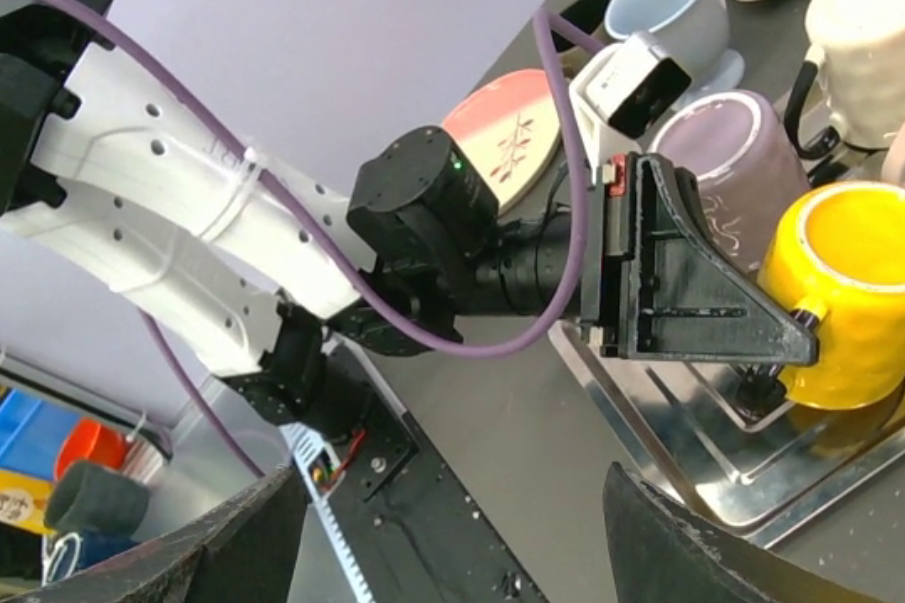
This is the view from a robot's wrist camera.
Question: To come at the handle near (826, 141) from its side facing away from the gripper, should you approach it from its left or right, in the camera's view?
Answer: Right.

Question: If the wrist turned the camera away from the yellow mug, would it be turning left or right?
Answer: Left.

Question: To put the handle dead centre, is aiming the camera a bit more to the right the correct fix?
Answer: Yes.

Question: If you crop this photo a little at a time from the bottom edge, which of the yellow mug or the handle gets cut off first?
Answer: The yellow mug.

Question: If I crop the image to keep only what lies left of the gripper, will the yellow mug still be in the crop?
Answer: No.

